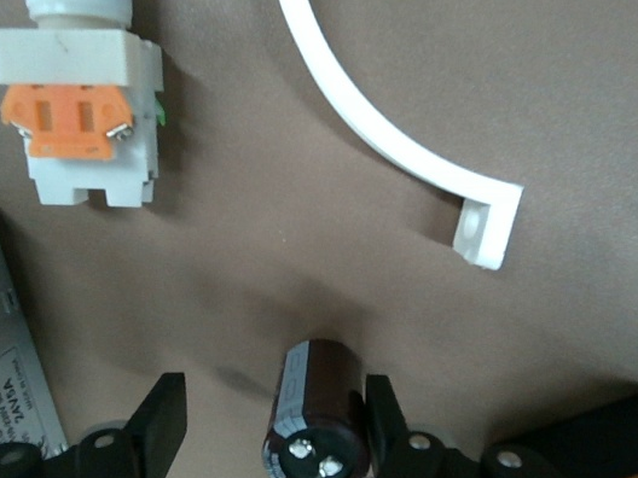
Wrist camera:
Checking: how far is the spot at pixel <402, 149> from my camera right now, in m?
0.126 meters
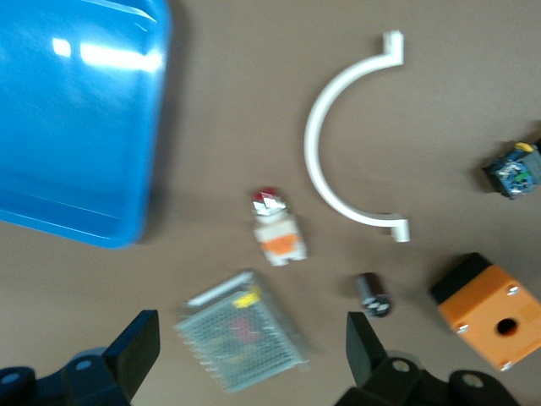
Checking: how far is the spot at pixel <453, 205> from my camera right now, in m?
0.339 meters
